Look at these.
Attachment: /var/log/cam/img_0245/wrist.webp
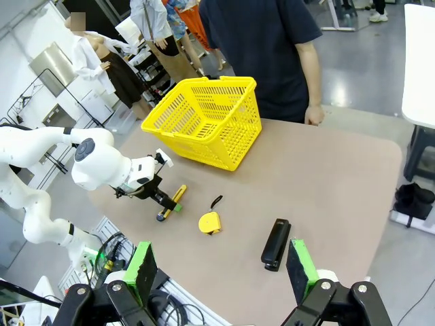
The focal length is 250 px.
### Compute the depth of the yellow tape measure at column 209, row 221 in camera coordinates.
0.66 m

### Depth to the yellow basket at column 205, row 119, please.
0.97 m

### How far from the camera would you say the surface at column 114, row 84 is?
2.15 m

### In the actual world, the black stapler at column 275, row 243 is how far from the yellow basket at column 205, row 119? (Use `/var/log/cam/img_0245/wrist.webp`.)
0.61 m

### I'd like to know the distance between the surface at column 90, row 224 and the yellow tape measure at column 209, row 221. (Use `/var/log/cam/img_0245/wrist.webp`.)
2.31 m

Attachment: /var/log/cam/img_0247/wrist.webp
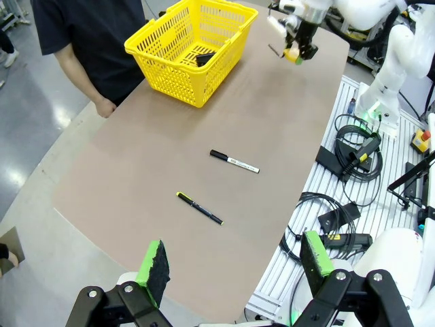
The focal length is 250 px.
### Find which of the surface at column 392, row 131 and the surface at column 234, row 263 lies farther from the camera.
the surface at column 392, row 131

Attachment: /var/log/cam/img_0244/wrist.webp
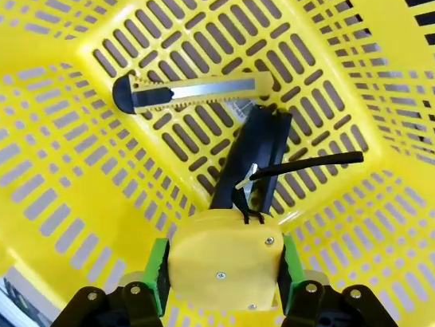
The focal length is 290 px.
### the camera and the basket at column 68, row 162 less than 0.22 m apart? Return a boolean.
true

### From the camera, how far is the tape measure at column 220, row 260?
0.12 m

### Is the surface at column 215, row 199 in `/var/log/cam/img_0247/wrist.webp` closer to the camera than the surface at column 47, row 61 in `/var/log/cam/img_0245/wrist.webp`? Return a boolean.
true

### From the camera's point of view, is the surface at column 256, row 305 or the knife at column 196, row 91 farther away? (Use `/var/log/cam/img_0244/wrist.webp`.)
the knife at column 196, row 91

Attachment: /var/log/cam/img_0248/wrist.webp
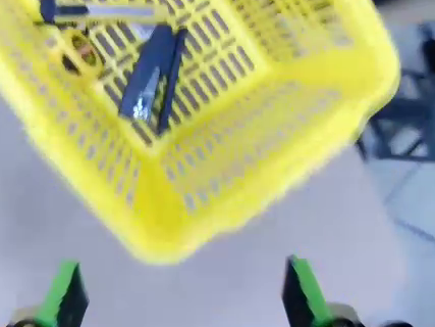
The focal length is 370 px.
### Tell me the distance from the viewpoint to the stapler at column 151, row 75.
0.38 m

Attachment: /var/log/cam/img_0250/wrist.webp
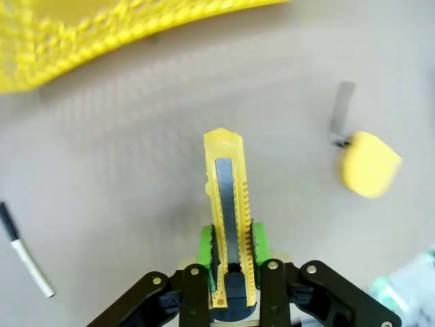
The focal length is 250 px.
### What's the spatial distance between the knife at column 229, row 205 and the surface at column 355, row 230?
0.19 m

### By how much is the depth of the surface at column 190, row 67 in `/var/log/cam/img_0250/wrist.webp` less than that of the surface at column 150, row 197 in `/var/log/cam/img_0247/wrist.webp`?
0.39 m

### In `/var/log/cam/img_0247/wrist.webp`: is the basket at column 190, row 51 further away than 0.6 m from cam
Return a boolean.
true

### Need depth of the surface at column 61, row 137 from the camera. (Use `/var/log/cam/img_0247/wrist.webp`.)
1.72 m

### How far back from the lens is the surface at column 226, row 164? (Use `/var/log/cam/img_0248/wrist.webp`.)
0.32 m

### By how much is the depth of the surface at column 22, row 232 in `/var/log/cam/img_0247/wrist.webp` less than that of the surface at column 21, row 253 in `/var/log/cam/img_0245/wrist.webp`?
1.56 m

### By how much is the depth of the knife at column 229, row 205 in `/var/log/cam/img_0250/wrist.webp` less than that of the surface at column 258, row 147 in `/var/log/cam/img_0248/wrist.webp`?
0.18 m

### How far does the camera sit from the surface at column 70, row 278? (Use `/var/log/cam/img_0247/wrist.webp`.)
1.27 m

